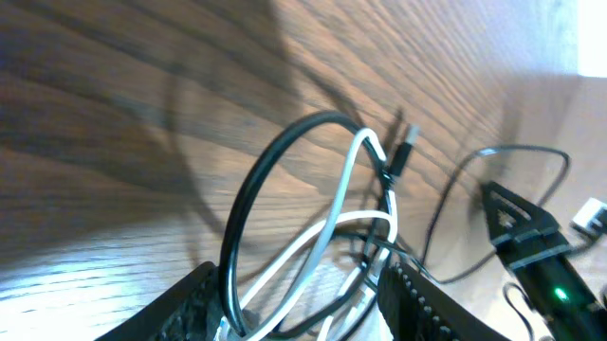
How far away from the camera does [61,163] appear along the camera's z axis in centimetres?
7.8

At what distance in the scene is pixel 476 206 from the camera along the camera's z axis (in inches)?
16.22

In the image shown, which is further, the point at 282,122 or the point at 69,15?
the point at 282,122

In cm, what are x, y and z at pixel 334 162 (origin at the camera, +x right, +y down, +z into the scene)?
(1.5, -0.5, 16.1)

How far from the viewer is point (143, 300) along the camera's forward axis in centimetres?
10.6

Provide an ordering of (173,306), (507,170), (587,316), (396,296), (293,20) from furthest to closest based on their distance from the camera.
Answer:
(507,170), (587,316), (293,20), (396,296), (173,306)

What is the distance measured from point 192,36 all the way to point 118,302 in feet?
0.290

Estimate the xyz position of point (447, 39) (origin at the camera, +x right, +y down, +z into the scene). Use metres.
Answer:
(0.098, -0.092, 0.212)

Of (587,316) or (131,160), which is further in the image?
(587,316)

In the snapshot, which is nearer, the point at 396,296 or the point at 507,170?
the point at 396,296

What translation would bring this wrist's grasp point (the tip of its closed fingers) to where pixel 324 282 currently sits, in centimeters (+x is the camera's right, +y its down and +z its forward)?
(1.3, 3.5, 9.3)

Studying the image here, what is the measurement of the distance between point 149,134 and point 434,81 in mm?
194

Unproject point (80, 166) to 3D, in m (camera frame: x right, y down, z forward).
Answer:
(-0.060, -0.001, 0.081)

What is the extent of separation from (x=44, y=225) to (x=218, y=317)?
5.5 cm

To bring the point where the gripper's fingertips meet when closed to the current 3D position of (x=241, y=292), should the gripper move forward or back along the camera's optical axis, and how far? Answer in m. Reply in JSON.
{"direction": "forward", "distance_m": 0.041}

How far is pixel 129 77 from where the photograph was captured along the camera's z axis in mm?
84

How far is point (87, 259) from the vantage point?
8.9 cm

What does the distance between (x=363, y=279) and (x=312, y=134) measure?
128 mm

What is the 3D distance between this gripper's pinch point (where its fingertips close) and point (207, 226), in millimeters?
43

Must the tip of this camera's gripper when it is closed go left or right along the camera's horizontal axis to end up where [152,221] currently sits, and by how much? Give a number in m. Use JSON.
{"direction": "left", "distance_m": 0.049}

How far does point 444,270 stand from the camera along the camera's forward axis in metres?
0.384

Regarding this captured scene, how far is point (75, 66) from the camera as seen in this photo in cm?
7.5

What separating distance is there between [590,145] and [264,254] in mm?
962

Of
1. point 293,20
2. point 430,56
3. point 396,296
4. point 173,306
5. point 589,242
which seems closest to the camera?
point 173,306

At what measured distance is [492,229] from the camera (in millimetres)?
358

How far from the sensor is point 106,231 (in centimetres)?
9.1

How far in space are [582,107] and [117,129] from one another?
1.025m
